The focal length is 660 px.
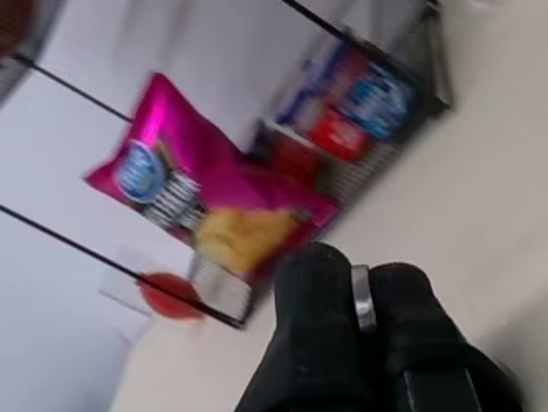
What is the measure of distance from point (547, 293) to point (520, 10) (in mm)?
249

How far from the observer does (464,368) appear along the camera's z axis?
69mm

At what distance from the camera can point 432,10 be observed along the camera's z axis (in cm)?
58.3

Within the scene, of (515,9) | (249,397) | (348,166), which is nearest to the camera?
(249,397)

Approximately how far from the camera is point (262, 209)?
0.546 meters

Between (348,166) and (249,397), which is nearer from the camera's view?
(249,397)

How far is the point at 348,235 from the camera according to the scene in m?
0.509

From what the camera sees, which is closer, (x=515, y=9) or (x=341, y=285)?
(x=341, y=285)

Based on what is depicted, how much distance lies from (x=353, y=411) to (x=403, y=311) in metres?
0.020

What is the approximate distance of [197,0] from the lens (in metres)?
0.690

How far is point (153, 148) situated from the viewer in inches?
21.57

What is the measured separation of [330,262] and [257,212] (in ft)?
1.484

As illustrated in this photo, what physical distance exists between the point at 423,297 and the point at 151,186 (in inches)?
19.31

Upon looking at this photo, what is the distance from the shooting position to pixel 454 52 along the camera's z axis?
50.7cm

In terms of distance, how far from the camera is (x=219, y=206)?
54.9 cm

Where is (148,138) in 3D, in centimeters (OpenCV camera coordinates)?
(-10.4, -5.6, 54.9)

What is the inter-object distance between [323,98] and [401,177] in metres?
0.085

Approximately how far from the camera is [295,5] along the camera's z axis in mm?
425

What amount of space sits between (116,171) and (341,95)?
21.4cm

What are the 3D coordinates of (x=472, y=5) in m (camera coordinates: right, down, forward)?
(0.152, -0.152, 0.503)

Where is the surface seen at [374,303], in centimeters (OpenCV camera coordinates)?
(1.3, 1.3, 8.5)

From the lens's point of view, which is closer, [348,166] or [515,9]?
[515,9]

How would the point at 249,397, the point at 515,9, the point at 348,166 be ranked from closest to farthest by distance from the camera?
the point at 249,397, the point at 515,9, the point at 348,166
